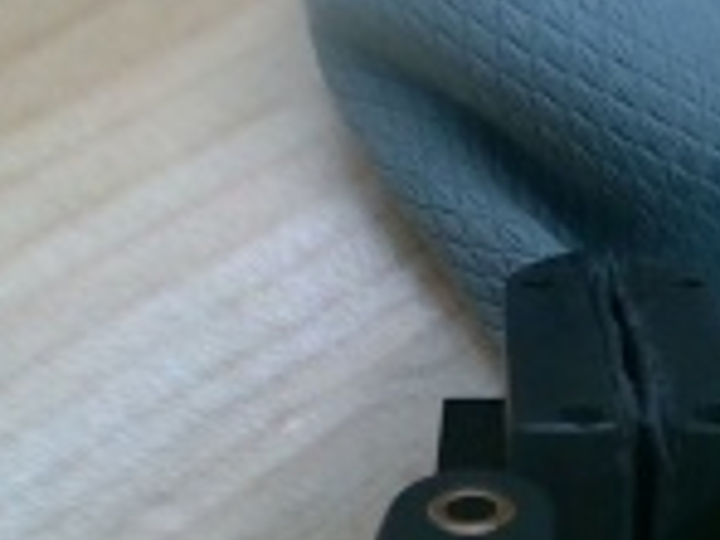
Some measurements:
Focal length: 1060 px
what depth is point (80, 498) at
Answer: 11.6cm
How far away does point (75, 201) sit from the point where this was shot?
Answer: 13.1cm
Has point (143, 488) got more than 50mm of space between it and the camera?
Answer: Yes
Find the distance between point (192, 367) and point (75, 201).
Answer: 2.6cm
